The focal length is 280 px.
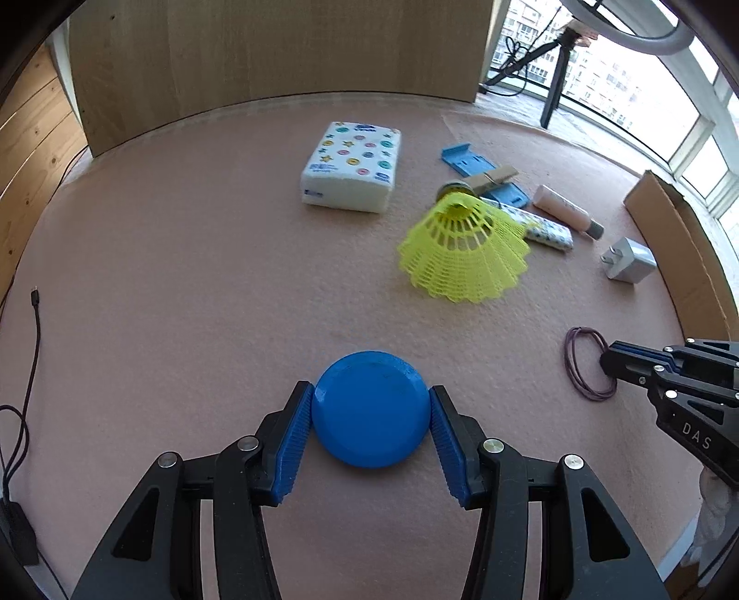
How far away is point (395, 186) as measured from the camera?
0.186 metres

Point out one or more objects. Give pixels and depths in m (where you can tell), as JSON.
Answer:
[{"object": "band", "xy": [584, 365]}, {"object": "round blue lid", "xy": [370, 409], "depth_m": 0.106}]

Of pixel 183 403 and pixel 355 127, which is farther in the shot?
pixel 355 127

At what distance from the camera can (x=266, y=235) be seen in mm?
160

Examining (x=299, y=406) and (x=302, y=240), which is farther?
(x=302, y=240)

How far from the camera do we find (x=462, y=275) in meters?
0.143

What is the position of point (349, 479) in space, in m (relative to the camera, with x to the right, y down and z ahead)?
(-0.010, 0.072, 0.110)

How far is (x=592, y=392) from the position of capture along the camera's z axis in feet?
0.437

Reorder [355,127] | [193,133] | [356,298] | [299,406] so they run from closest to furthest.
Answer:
[299,406]
[356,298]
[355,127]
[193,133]

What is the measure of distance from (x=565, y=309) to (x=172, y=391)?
238 millimetres

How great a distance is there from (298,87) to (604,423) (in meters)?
0.424

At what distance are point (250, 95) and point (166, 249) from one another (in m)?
0.230

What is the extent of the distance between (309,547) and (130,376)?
131 millimetres

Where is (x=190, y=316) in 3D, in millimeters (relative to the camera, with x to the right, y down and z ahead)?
(-101, 1, 135)

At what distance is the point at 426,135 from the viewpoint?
0.729ft

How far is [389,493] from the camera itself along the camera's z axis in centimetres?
10.9

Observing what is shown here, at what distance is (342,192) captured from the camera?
0.155 m

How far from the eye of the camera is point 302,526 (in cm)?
9.9
